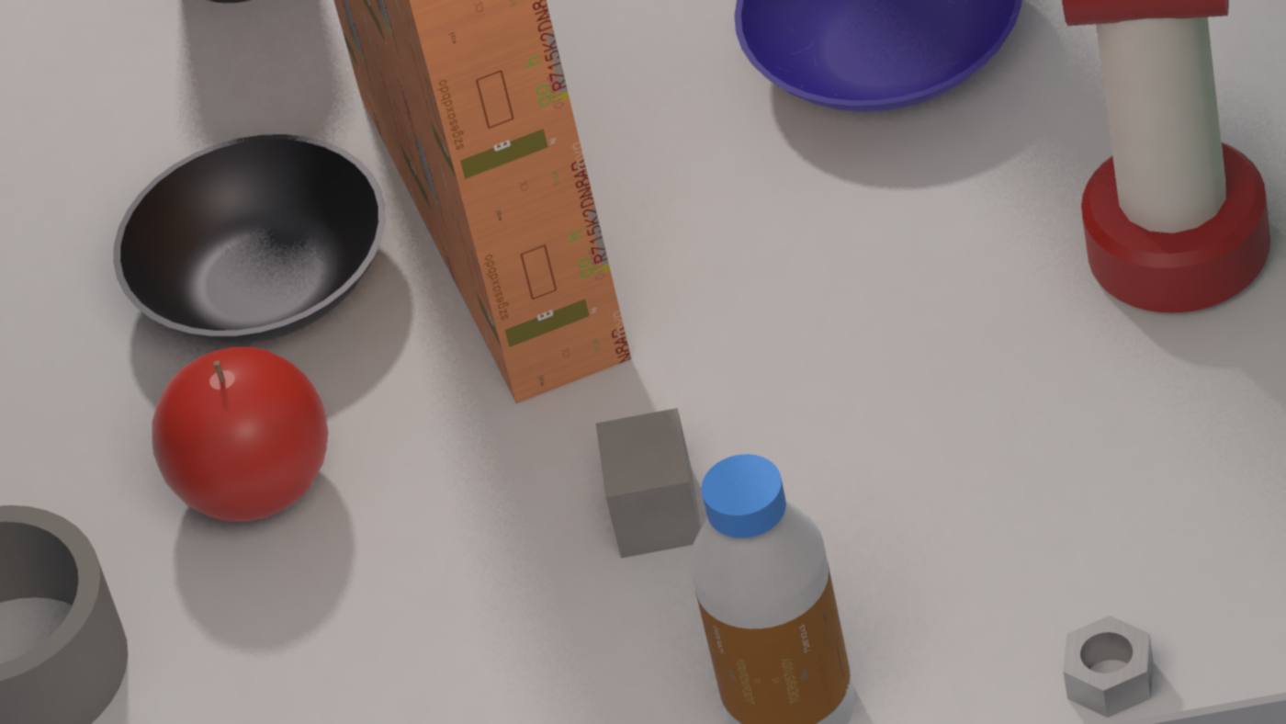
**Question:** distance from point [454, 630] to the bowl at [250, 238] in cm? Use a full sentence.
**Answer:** The actual distance between point [454, 630] and the bowl at [250, 238] is close to 25 centimeters.

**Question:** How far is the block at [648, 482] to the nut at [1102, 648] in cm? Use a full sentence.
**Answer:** The vector from the block at [648, 482] to the nut at [1102, 648] has a length of 19 centimeters.

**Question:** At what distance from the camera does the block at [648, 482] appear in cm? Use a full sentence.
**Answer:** The block at [648, 482] appears at a camera distance of 201 centimeters.

